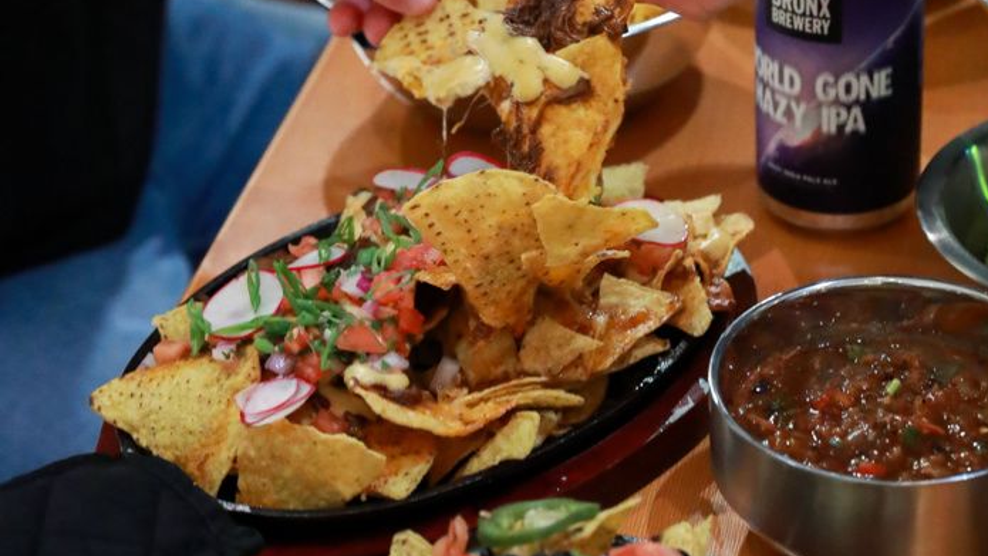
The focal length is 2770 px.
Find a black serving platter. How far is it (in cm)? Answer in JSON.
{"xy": [475, 484], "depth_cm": 100.1}
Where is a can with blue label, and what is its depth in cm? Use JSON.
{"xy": [840, 91], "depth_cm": 111.1}
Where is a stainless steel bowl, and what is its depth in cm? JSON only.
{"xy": [641, 41], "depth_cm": 120.0}
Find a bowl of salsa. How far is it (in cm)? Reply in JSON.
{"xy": [887, 425], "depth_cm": 98.2}
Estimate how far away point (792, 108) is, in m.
1.128
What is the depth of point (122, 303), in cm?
132.2
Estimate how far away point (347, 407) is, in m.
1.016
